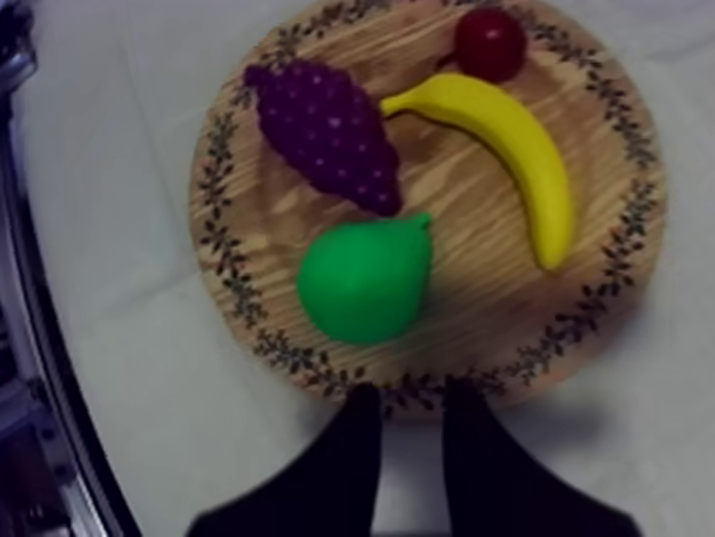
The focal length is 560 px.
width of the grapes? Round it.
0.06 meters
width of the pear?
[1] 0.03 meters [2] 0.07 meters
2
